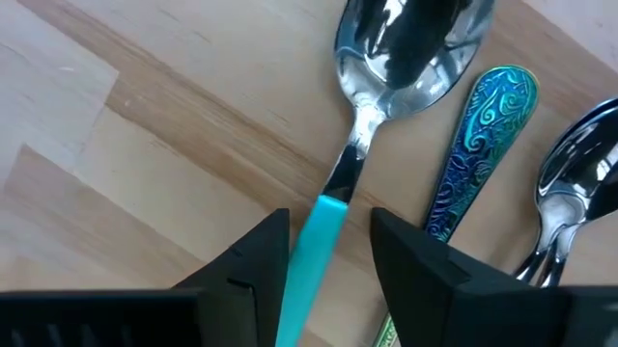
**the depth at the table seen at <115, 125>?**
109 millimetres

**Camera distance of the spot at <462, 93>?**
96 millimetres

**From where this photo was taken, how far away is the spot at <140, 122>?**
108 millimetres

**Range to the iridescent spoon seen at <479, 145>?**
95 millimetres

**In the actual world, the blue-handled spoon seen at <323, 226> is how far from the table seen at <115, 125>?**
80 millimetres

**the camera and the spot at <36, 274> less than 100 millimetres apart?**
No

**Distance from the iridescent spoon seen at <479, 145> to the spot at <560, 93>?**
28 millimetres

